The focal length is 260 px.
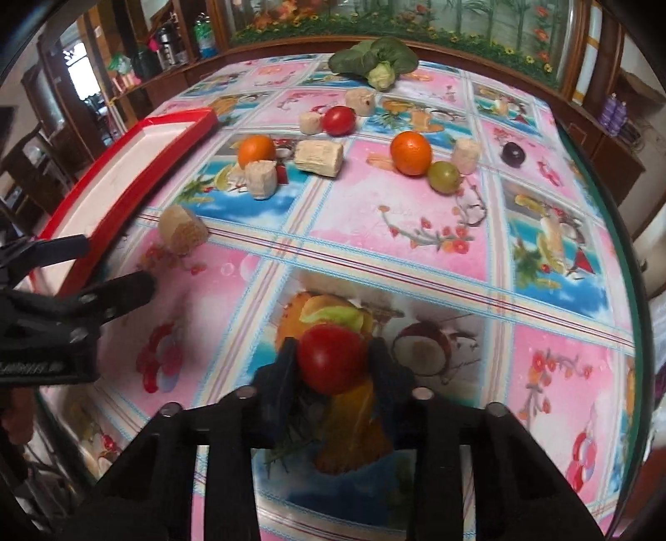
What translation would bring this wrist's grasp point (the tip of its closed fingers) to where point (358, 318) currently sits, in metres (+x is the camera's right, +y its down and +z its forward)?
(0.014, -0.015, 0.006)

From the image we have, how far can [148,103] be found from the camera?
1.295 meters

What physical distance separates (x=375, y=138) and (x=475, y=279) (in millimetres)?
164

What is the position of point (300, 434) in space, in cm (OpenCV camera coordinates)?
(-1.5, 7.5, 10.5)

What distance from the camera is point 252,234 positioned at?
168 millimetres

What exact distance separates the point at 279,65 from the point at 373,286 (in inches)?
20.44

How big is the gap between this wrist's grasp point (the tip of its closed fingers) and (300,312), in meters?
0.026

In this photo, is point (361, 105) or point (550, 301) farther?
point (361, 105)

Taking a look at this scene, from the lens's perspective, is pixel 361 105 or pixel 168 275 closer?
pixel 168 275

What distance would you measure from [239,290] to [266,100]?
309mm

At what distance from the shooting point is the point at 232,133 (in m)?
0.249

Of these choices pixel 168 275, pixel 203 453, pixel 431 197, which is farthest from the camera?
pixel 431 197

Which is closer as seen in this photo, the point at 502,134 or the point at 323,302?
the point at 323,302

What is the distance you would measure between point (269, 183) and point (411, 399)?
0.164 m

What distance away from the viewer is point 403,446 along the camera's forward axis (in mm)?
65

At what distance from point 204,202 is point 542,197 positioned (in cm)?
31.8

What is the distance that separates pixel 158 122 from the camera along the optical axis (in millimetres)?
273

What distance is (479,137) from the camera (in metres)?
0.229

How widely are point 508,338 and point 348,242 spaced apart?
0.116 metres

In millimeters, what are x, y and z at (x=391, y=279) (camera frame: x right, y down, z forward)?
(35, 1, 146)

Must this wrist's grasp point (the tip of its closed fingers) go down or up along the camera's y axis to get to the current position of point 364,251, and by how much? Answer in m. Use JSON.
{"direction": "up", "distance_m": 0.053}

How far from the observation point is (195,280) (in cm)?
15.3

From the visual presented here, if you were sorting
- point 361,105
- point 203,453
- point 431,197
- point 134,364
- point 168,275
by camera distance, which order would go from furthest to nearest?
point 361,105 > point 431,197 > point 168,275 > point 134,364 > point 203,453

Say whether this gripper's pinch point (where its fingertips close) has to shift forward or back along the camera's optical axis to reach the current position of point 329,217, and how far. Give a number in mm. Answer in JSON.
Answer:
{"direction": "forward", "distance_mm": 42}

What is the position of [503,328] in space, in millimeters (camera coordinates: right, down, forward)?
(102, 30, 124)

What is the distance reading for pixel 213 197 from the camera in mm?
193

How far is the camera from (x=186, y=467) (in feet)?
0.160
